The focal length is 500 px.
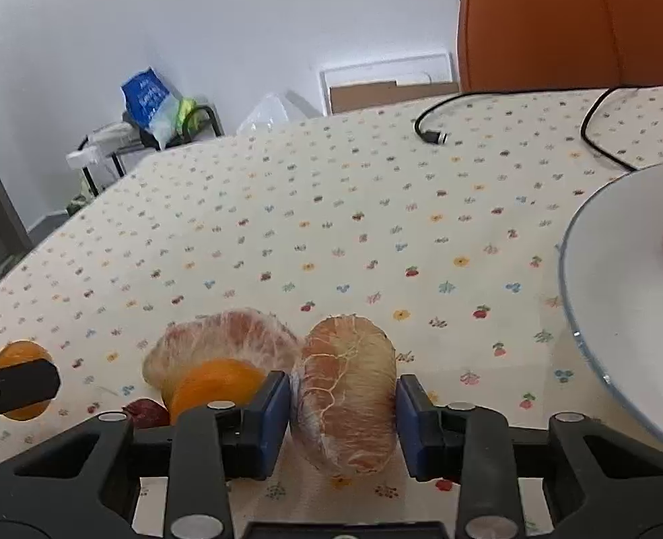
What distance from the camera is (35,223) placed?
2497 mm

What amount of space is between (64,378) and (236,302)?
0.114 meters

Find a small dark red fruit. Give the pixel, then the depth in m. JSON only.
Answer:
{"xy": [147, 411], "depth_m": 0.195}

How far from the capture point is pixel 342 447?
0.114 meters

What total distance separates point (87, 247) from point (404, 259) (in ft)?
0.937

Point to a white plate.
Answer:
[635, 358]

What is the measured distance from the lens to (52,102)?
6.758ft

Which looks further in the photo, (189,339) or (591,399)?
(189,339)

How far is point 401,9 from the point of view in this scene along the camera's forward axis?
1.484 metres

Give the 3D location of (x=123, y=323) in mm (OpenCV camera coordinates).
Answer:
(-128, 33, 290)

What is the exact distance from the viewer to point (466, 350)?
20.6cm

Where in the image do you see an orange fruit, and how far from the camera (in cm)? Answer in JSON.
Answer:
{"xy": [217, 388], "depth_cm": 16.1}

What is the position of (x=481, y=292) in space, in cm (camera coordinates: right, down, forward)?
(7.1, 1.1, 23.3)

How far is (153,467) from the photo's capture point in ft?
0.288

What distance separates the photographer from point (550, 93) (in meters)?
0.435

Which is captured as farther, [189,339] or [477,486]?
[189,339]

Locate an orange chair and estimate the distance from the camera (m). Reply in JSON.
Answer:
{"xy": [614, 21], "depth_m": 0.521}

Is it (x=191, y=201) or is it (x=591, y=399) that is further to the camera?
(x=191, y=201)

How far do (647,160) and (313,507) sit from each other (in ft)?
0.977

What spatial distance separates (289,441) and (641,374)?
0.441 ft

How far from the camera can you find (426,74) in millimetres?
1570
